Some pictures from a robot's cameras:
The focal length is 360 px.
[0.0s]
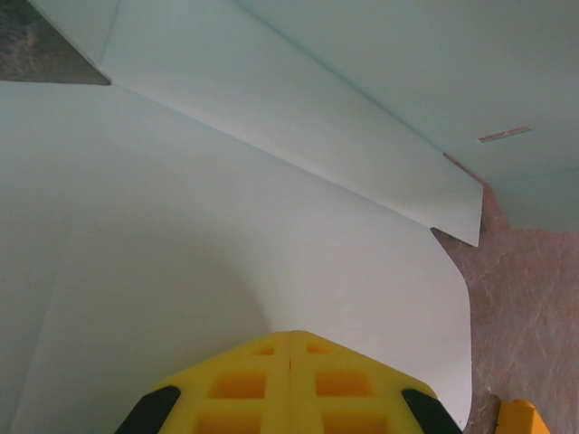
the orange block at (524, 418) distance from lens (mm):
175
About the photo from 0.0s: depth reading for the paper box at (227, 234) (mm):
98
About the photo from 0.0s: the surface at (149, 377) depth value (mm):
80
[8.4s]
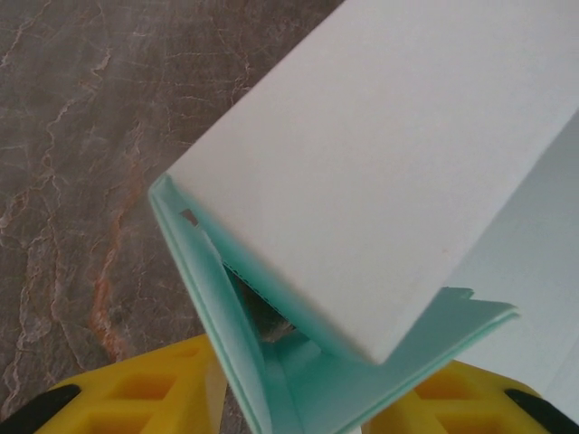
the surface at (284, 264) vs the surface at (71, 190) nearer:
surface at (284, 264)
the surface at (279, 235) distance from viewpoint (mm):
62
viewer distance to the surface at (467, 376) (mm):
68
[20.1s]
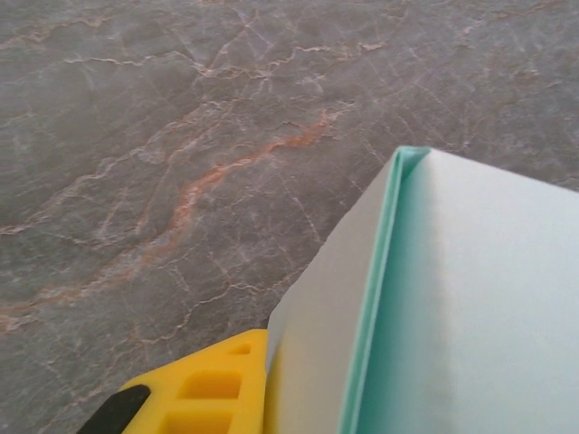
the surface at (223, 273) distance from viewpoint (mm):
140
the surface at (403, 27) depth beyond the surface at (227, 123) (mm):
33
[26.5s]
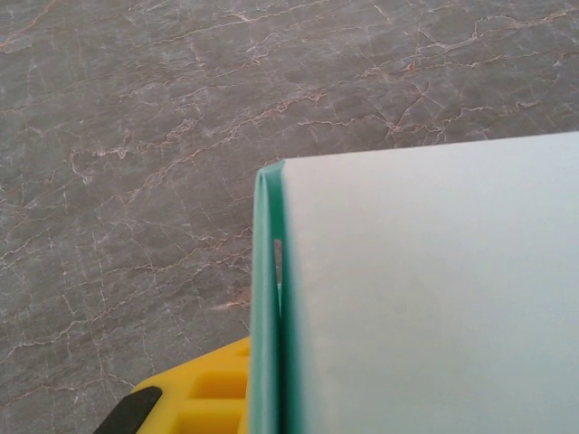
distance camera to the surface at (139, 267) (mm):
186
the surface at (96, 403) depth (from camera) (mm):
160
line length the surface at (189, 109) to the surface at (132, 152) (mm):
45
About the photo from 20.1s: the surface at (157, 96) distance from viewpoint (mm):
155
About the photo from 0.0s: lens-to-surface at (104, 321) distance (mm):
76
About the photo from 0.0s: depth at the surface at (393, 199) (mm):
150
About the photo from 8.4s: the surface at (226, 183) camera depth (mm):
62
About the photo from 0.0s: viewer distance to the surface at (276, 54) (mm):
119
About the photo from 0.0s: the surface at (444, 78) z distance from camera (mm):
123
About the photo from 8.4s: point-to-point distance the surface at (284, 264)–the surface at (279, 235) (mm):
5
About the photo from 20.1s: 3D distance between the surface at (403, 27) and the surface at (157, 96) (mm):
134
